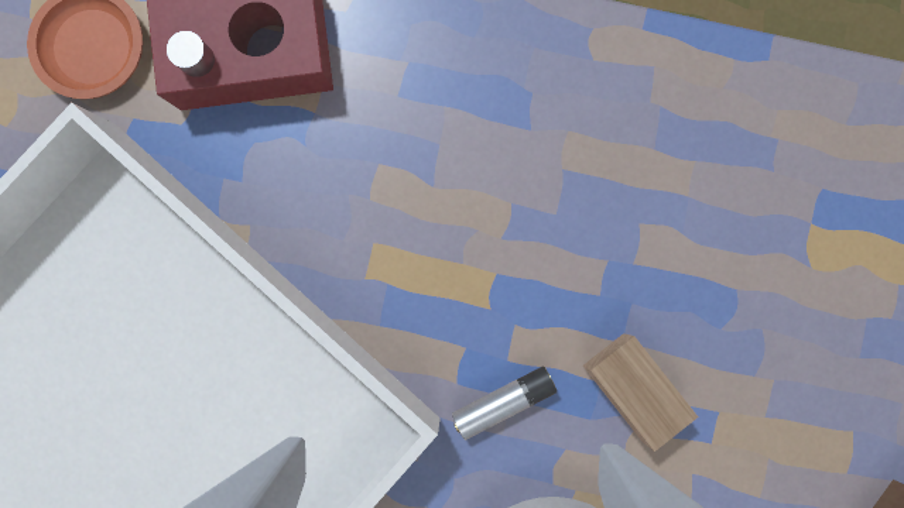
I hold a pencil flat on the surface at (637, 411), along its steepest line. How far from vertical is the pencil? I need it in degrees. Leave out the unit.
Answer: 90
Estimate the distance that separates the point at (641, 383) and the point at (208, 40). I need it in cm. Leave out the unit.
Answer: 25.6
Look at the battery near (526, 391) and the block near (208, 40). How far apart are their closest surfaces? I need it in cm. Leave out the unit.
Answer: 16.9
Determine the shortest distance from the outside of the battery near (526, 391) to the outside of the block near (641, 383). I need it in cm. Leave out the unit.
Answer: 1.7
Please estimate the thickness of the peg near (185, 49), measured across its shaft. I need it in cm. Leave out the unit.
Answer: 1.7
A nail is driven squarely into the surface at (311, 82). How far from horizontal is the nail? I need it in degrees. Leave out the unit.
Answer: 0
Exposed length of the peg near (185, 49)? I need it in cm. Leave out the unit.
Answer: 1.4
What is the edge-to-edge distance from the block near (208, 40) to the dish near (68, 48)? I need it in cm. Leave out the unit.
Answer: 1.2
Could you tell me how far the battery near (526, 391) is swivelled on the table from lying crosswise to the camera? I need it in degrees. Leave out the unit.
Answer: 27
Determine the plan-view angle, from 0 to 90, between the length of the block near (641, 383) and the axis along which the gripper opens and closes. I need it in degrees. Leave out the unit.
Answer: 51
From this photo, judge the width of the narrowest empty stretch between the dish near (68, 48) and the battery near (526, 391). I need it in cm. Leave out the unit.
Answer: 22.9
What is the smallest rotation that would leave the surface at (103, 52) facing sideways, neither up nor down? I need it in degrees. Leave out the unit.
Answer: 90
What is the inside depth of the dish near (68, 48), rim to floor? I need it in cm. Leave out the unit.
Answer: 0.7
